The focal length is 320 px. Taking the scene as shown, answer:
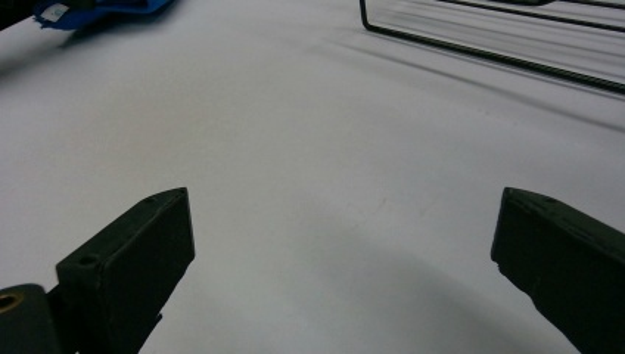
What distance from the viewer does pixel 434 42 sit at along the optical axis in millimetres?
225

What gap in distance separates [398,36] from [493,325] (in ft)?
0.668

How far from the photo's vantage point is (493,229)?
139 mm

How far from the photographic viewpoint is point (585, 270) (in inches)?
2.56

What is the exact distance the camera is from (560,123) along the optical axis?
0.164 m

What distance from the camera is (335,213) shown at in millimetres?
161

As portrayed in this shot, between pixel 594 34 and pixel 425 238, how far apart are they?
0.179 m

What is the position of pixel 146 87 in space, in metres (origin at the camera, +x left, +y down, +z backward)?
(0.144, -0.078, -0.279)

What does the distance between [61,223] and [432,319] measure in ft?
0.716

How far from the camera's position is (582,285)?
2.60 inches

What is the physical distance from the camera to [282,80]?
24.0cm

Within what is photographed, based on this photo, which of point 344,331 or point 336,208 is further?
point 336,208

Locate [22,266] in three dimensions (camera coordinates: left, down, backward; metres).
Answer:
(0.167, 0.052, -0.184)

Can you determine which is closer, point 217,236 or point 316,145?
point 217,236

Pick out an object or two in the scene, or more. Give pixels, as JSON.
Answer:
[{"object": "cloth", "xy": [103, 11]}]

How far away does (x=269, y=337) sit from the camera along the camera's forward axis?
13.2cm

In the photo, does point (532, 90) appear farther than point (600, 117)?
Yes

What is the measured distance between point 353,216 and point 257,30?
22.3cm
